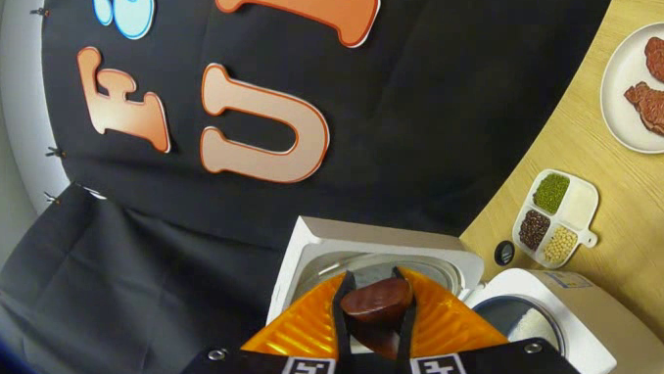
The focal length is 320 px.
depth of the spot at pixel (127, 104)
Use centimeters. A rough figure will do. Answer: Roughly 65 centimeters.
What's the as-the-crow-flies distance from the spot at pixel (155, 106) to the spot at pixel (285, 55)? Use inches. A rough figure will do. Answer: Roughly 14 inches.
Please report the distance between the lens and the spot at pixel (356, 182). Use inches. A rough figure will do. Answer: Roughly 30 inches.
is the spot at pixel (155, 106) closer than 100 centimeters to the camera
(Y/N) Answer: Y.
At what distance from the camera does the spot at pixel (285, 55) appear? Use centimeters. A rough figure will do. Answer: Roughly 53 centimeters.
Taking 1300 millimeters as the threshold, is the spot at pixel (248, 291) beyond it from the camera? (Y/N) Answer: N.
